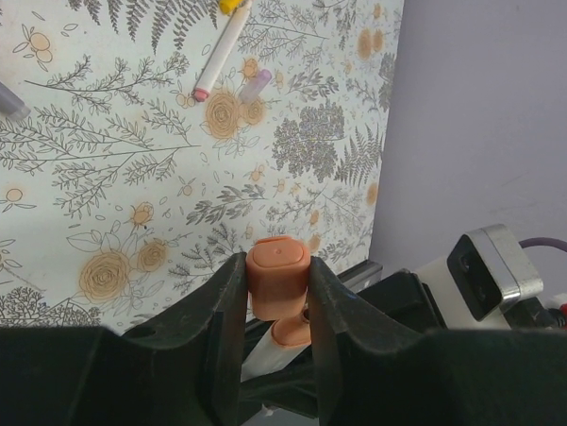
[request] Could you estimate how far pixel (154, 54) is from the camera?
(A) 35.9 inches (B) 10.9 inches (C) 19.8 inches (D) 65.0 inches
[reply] (B) 10.9 inches
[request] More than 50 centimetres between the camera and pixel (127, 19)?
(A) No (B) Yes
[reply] (A) No
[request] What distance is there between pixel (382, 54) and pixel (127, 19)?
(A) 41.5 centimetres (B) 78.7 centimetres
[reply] (A) 41.5 centimetres
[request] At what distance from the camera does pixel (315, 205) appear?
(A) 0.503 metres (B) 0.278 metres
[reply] (A) 0.503 metres
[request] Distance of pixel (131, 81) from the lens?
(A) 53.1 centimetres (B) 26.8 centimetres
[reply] (B) 26.8 centimetres
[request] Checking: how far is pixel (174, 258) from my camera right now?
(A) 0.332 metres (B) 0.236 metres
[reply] (A) 0.332 metres
